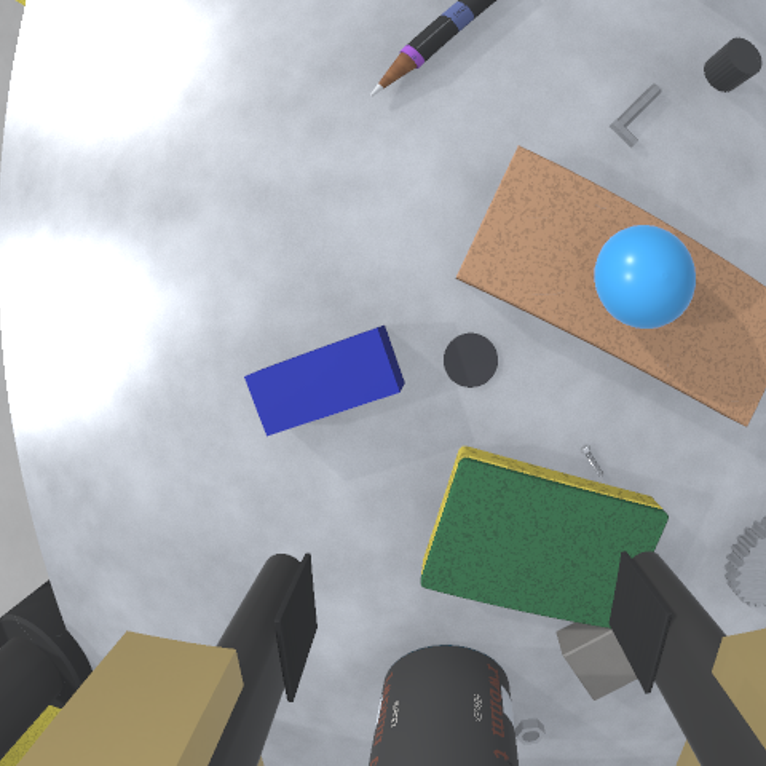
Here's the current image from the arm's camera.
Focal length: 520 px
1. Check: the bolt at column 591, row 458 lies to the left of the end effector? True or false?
false
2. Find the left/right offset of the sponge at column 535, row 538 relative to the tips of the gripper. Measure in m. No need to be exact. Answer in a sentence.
I need to move sideways to line up with the sponge at column 535, row 538, and the move is 0.04 m to the right.
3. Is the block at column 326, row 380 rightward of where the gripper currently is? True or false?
false
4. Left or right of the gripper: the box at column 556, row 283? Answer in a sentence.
Horizontally, the box at column 556, row 283 is offset from the gripper to the right.
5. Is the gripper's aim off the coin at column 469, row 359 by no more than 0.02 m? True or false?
false
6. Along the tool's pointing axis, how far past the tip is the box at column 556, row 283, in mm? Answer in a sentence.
The forward offset of the box at column 556, row 283 from the gripper's fingertips along the gripper's axis is 101 mm.
